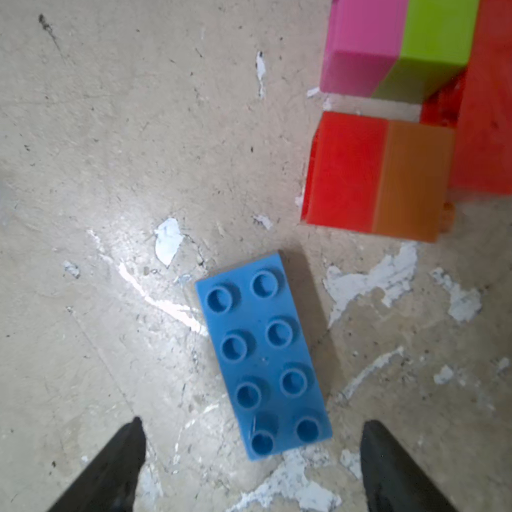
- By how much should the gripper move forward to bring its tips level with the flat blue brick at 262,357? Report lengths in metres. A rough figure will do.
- roughly 0.03 m
